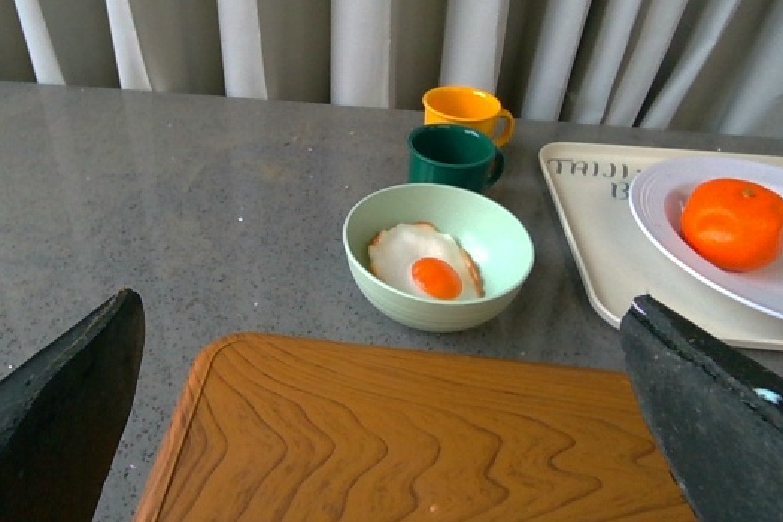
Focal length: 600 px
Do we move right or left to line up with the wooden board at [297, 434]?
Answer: left
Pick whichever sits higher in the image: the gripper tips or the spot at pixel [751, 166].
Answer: the spot at pixel [751, 166]
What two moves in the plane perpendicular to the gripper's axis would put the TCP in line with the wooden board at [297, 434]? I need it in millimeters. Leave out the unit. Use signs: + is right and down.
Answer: (-23, 214)
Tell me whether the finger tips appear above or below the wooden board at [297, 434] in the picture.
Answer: above
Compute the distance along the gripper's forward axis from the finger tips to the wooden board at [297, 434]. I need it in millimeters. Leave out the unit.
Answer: 138
